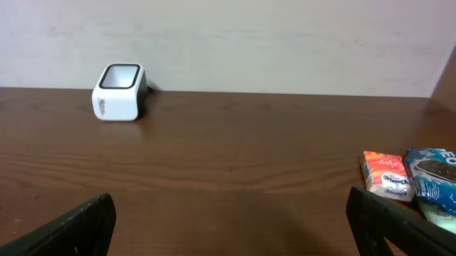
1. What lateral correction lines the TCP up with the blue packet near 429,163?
Right by 10.5 in
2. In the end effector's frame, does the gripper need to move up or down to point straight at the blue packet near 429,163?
Down
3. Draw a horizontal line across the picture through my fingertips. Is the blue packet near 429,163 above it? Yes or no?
Yes
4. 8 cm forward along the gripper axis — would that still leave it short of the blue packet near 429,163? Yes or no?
Yes
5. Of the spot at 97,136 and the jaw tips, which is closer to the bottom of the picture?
The jaw tips
